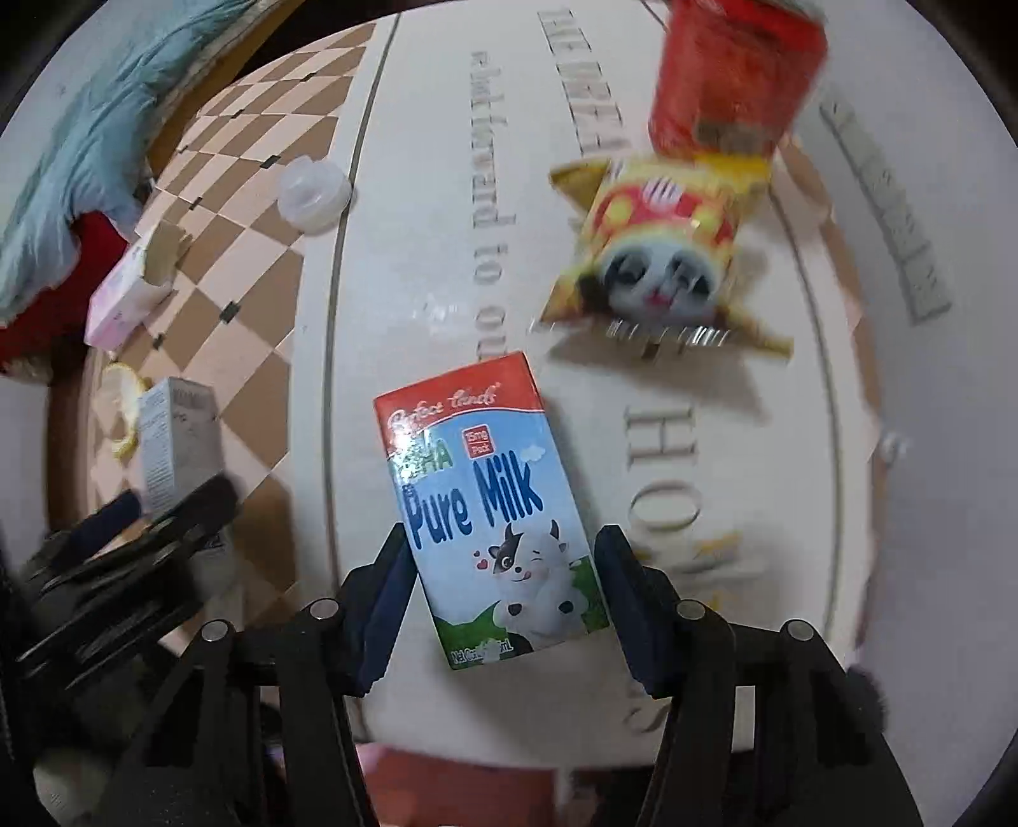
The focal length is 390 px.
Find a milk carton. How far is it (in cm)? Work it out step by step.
Pixel: (496, 538)
Edge pixels: (407, 538), (569, 487)
Apparent span = sqrt((569 - 407)^2 + (538 - 487)^2) = 170 px
Actual span ≈ 4.7 cm
Depth = focal length * actual span / apparent span = 390 * 4.7 / 170 = 10.8 cm
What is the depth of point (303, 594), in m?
0.17
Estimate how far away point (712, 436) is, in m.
0.15
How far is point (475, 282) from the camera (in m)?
0.17
